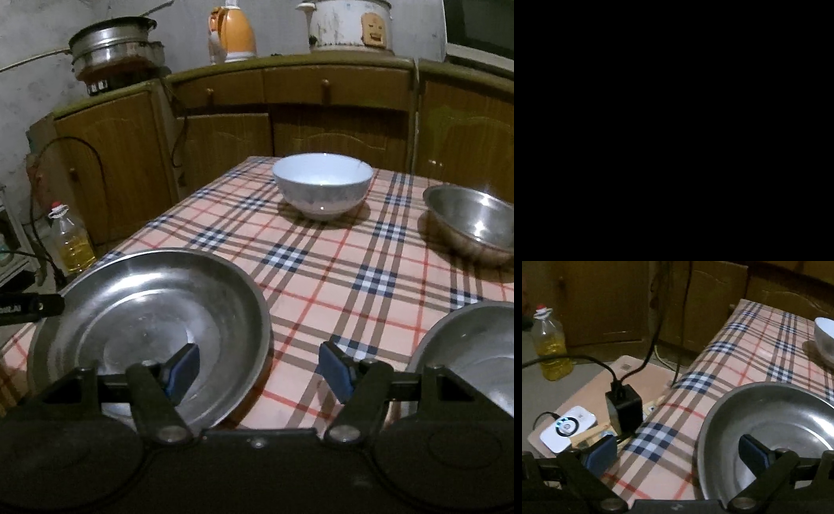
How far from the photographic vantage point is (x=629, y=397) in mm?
294

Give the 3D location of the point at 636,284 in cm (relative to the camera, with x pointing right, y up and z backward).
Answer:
(-17.9, 44.4, -87.7)

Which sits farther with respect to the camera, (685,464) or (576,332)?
(576,332)

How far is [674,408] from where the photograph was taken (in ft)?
0.768

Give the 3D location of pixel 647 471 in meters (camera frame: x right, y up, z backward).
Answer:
(-0.026, -0.069, -0.174)

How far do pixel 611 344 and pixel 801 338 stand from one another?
849 mm

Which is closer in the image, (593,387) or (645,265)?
(593,387)

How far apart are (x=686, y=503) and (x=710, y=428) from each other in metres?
0.135

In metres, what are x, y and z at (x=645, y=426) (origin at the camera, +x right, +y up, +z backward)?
(-0.033, -0.039, -0.220)

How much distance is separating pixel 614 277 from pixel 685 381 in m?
0.763

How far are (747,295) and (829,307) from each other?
1.007 ft

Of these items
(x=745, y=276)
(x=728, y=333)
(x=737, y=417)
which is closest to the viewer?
(x=737, y=417)

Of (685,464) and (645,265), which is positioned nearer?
(685,464)

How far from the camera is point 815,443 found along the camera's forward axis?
219mm

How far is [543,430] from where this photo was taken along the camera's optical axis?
0.347 meters

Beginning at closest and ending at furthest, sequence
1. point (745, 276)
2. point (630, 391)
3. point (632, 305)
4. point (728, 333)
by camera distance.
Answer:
point (630, 391) < point (728, 333) < point (745, 276) < point (632, 305)

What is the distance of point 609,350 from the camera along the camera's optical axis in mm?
1047

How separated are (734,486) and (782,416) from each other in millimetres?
112

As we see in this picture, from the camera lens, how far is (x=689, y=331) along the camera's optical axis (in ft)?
3.105

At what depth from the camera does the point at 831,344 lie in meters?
0.302

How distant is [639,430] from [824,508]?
19.0 cm

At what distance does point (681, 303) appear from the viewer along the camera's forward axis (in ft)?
2.924

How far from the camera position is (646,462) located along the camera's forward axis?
18.1 cm
